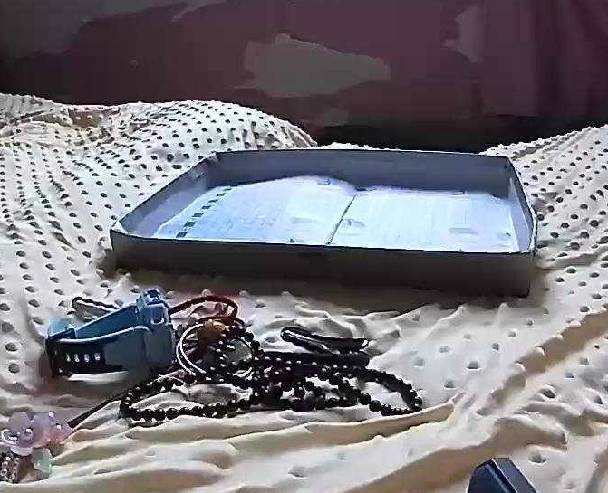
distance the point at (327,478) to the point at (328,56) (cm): 130.3
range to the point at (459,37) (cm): 127.1
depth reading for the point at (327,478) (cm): 20.1
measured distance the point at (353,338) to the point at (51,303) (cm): 20.3
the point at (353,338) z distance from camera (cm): 32.7
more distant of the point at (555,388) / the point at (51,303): point at (51,303)
